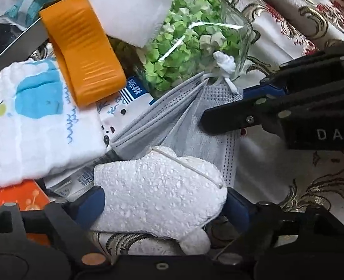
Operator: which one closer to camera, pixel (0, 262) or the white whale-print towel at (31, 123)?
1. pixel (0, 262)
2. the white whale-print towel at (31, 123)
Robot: 1. pixel (0, 262)
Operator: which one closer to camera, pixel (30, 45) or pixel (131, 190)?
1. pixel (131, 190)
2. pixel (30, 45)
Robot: 1. pixel (131, 190)
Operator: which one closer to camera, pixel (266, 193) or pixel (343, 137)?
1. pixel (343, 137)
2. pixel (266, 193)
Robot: 1. pixel (343, 137)
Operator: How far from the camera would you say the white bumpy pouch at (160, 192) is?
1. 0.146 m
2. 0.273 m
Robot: 1. 0.146 m
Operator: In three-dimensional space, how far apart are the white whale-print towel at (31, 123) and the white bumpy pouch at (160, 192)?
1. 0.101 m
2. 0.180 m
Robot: 1. 0.101 m
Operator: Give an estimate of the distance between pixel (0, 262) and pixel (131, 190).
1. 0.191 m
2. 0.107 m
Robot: 2. 0.107 m
